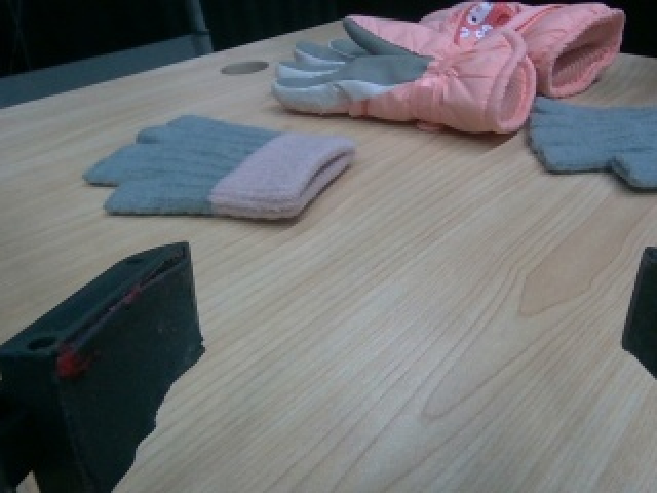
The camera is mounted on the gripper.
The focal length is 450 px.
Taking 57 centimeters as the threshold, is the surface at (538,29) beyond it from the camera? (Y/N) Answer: N.
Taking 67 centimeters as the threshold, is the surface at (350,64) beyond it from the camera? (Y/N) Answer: N.
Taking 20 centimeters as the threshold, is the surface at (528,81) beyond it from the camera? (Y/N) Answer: Y.
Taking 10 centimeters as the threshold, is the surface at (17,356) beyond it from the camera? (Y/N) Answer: N.
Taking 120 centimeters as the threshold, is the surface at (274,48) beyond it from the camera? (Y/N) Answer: N.
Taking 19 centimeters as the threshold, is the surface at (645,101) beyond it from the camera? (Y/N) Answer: Y.
